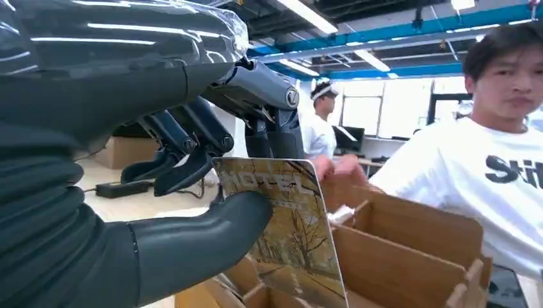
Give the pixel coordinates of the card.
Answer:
(288,238)

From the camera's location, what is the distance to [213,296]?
206 millimetres

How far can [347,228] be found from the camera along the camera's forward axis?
22.9 cm

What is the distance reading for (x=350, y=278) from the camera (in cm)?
22.9
